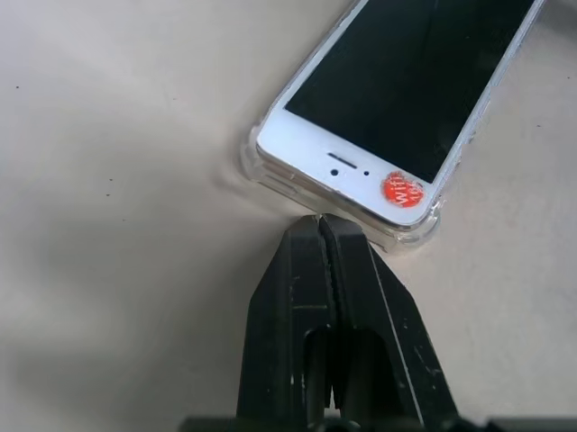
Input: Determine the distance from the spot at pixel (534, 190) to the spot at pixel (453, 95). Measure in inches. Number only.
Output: 1.5
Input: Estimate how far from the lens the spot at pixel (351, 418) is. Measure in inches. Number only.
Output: 2.6
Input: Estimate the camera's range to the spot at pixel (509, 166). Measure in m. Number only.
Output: 0.111
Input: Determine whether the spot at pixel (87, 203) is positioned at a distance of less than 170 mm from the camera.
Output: Yes
